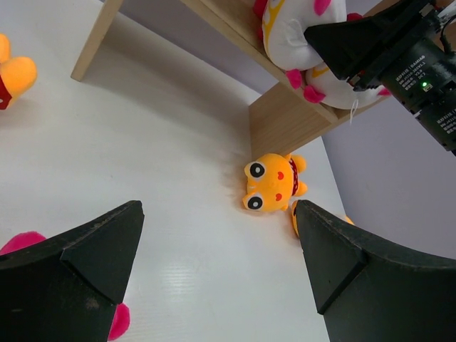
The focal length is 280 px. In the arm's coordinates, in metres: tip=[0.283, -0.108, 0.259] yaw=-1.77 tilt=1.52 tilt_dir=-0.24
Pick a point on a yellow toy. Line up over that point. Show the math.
Yellow toy: pixel (273, 182)
Where the gripper would land: (75, 290)
Error right in the image ~ 0.260 m
Error up in the image ~ 0.218 m
Image right, in the arm's axes = (cos(yaw), sin(yaw)) = (cos(-1.77), sin(-1.77)) = (-0.198, -0.980)
Image up, in the arm's axes = (-sin(yaw), cos(yaw)) = (0.980, -0.198)
Move = error right * image right + error up * image up = 0.260 * (-0.198, -0.980) + 0.218 * (0.980, -0.198) = (0.162, -0.298) m
Target = tip + move = (0.283, -0.108) + (0.162, -0.298) = (0.445, -0.406) m
Length of the move = sqrt(0.162**2 + (-0.298)**2) = 0.339 m
Lined up to begin with (within 0.02 m)? 0.339 >= 0.02, so no
